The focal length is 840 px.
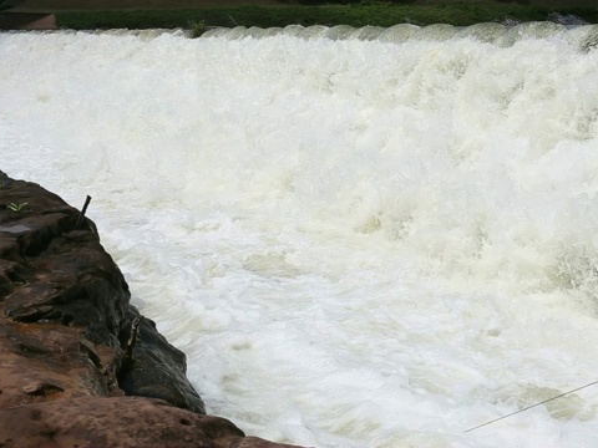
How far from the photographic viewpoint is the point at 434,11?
66.7 feet

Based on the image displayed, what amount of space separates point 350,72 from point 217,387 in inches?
257

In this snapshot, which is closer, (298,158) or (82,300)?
(82,300)

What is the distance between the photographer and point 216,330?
5.39 m

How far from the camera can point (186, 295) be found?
19.7ft

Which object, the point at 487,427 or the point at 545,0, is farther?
the point at 545,0

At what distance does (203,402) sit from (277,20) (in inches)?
721

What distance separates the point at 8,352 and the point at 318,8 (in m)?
19.4

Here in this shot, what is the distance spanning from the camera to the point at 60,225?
16.6ft

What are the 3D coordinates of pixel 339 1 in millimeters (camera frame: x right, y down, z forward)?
(1311, -7192, 27015)

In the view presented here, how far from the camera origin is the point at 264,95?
11.5 metres

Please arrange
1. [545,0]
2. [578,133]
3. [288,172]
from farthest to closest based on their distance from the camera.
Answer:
[545,0]
[288,172]
[578,133]

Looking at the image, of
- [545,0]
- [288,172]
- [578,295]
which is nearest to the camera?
[578,295]

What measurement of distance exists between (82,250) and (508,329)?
2.59m

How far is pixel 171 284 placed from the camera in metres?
6.27

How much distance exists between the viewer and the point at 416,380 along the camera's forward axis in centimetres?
456

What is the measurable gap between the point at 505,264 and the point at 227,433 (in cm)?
380

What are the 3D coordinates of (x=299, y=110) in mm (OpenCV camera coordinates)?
(9, -1425, 10465)

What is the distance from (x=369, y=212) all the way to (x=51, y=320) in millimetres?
4083

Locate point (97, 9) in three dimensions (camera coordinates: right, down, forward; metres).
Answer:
(-6.74, -7.21, 28.42)

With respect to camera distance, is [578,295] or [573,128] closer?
[578,295]

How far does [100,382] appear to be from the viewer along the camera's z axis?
11.0 ft

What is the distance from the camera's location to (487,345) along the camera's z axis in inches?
194
